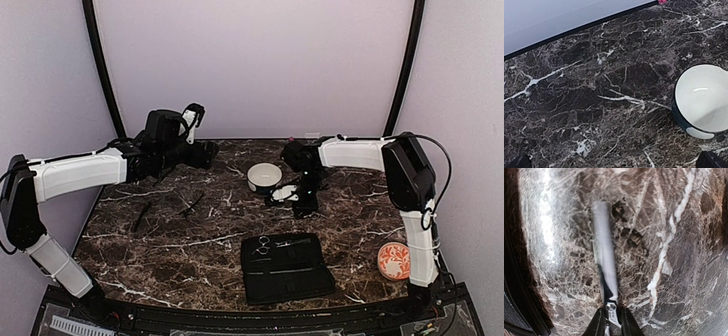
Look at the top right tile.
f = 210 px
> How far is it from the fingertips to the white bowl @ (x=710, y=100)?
281 mm
